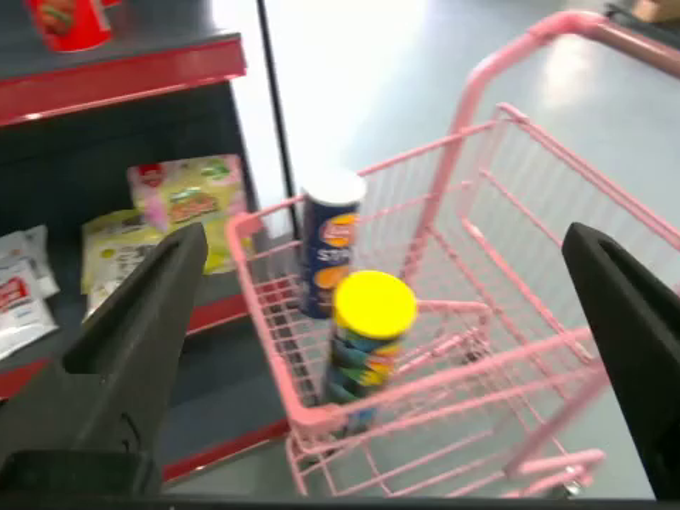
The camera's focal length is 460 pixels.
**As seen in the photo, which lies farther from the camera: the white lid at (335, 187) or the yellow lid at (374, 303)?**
the white lid

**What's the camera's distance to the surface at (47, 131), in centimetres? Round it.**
78 centimetres

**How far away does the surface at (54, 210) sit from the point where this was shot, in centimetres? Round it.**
87 centimetres

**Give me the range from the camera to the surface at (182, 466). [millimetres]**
986 millimetres

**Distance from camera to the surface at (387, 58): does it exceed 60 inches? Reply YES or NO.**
YES

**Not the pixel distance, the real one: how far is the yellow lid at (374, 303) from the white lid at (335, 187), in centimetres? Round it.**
17 centimetres

